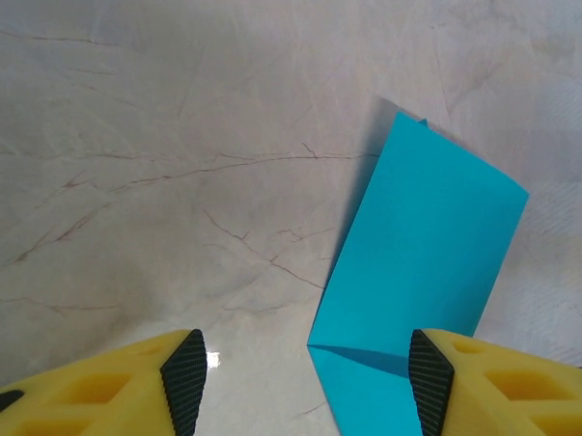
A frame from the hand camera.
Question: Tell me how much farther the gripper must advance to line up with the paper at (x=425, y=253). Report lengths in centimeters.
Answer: 8.1

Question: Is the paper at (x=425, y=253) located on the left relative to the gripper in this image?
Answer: no

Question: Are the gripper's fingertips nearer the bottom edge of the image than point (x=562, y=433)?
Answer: no

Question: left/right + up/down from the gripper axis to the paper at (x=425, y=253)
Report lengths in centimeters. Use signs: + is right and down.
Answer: (5.6, 2.5)

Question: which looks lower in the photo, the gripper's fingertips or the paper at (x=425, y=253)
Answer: the gripper's fingertips

